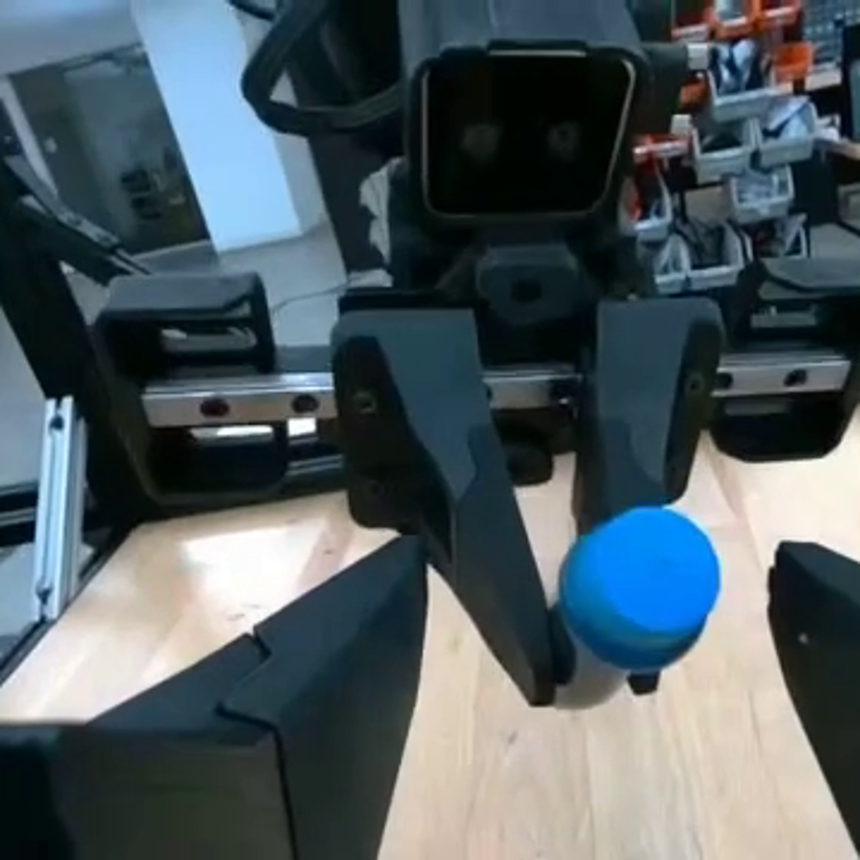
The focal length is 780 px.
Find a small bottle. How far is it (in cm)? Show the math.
Position in the image: (641, 564)
Edges: (634, 510), (638, 672)
Span in pixels = √((638 - 634)² + (672 - 510)²) = 162 px
True span ≈ 2.0 cm
Distance = focal length × true span / span in pixels = 780 × 2.0 / 162 = 9.6 cm
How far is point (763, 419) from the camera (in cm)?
21.5
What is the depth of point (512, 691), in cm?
34.6
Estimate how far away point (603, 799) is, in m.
0.29
